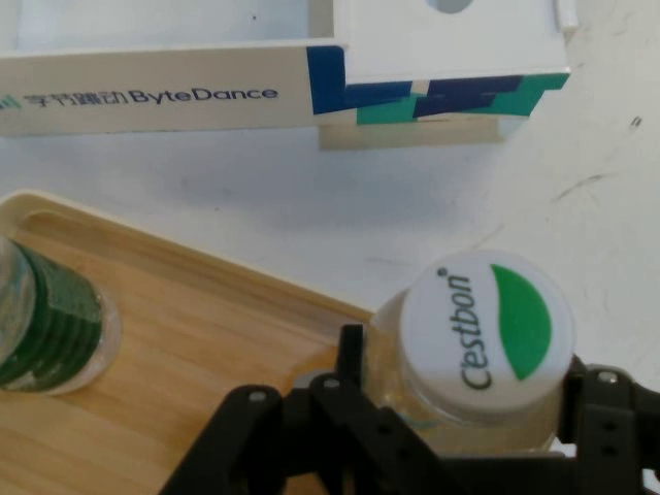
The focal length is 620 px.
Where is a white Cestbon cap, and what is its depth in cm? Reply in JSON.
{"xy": [487, 322], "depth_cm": 14.2}
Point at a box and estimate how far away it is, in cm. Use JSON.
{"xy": [90, 66], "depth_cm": 28.8}
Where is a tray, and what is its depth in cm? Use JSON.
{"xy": [213, 325], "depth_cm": 32.3}
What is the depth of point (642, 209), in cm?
33.3
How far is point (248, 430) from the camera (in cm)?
11.8
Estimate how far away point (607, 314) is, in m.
0.32
